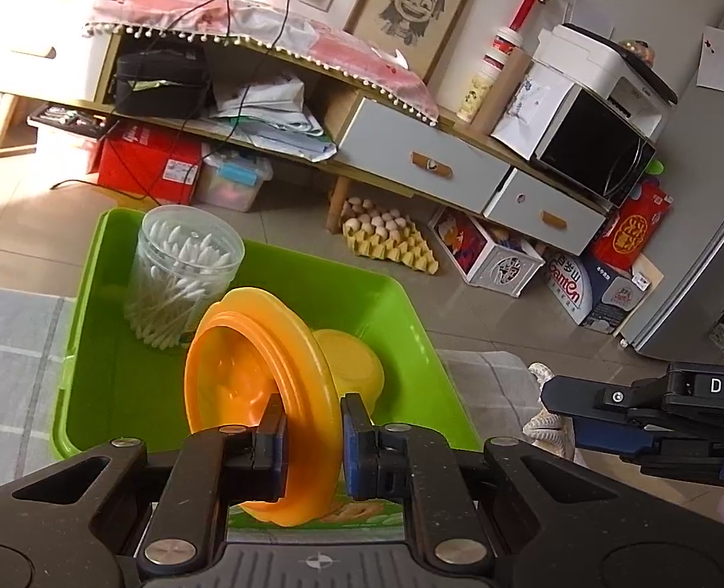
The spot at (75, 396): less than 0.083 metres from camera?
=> No
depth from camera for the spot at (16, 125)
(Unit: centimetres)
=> 87.3 centimetres
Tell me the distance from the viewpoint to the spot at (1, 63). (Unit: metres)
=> 0.713 metres
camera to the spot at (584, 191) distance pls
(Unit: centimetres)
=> 143.1 centimetres
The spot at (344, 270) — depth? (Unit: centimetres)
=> 40.2 centimetres
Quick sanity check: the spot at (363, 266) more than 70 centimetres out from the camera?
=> Yes
